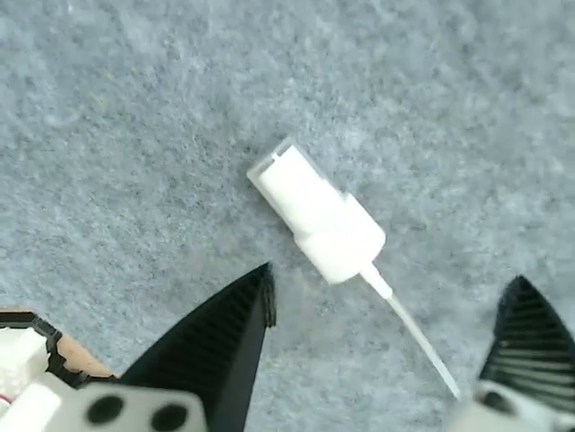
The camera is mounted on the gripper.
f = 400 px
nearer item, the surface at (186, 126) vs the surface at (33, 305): the surface at (186, 126)
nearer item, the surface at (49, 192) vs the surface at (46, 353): the surface at (49, 192)
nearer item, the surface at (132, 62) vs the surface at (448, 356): the surface at (132, 62)
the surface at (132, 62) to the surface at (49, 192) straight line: 6.4 centimetres
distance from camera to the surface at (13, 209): 15.9 centimetres
